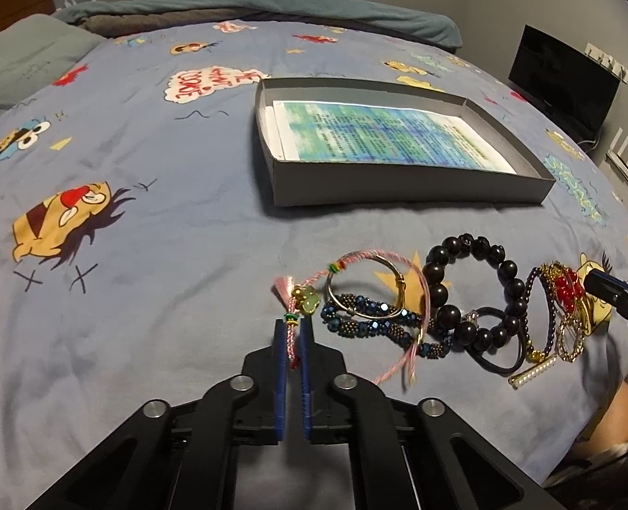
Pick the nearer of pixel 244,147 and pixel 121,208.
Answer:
Pixel 121,208.
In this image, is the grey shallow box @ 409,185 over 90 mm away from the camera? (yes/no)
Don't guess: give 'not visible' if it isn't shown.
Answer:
Yes.
